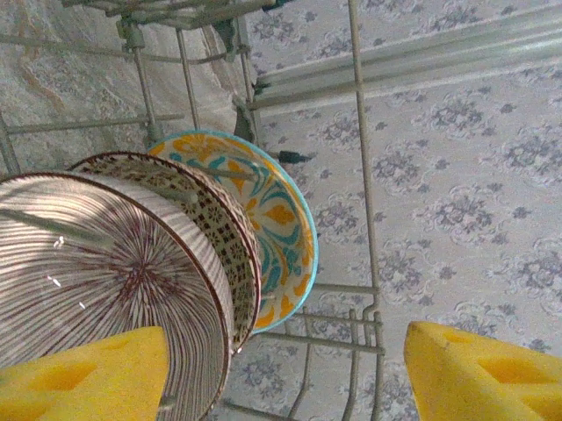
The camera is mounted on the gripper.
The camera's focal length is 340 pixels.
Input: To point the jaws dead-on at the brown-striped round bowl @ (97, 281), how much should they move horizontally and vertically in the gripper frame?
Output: 0.090m to the left; 0.029m down
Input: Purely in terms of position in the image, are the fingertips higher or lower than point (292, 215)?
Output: lower
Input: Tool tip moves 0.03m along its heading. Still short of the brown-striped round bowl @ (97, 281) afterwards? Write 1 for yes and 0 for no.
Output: 1
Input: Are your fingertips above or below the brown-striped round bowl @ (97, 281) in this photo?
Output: below
